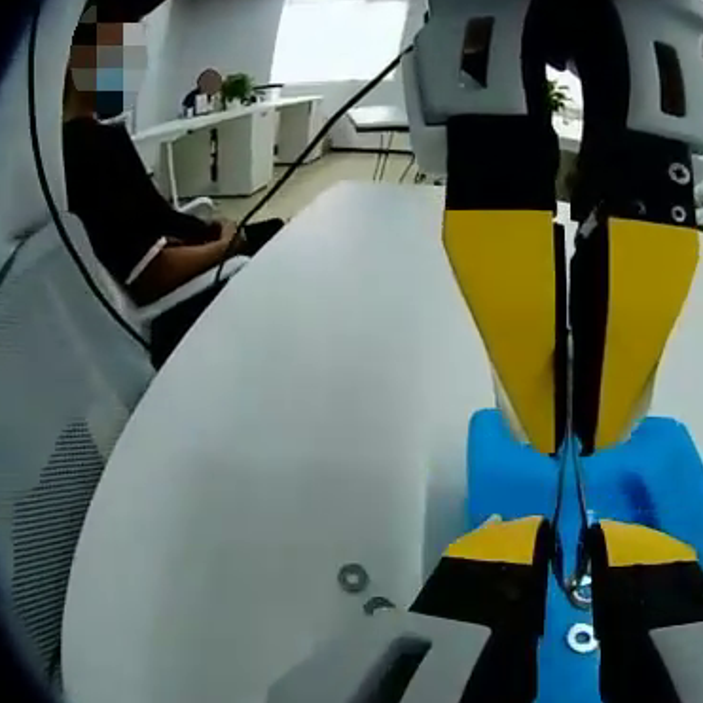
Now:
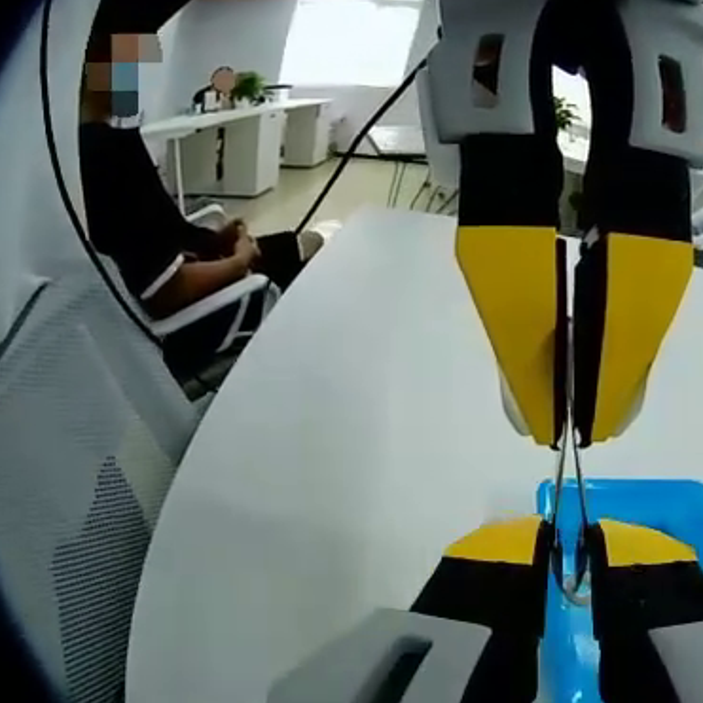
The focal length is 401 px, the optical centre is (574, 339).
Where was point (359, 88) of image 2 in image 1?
[349, 82]
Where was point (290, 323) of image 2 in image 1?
[256, 284]
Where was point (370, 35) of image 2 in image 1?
[359, 30]
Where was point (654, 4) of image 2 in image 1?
moved
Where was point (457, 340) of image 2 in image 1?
[422, 292]
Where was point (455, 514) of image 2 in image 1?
[396, 464]
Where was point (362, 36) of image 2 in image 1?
[351, 32]
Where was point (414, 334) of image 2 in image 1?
[377, 288]
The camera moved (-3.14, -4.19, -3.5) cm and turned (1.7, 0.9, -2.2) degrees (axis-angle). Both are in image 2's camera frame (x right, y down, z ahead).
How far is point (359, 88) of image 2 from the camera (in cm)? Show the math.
Same point in image 1: (349, 82)
Lens distortion: too large to triangulate
Depth ≈ 331.7 cm
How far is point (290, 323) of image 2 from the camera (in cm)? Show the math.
Same point in image 1: (256, 284)
Lens distortion: too large to triangulate
Depth ≈ 34.0 cm
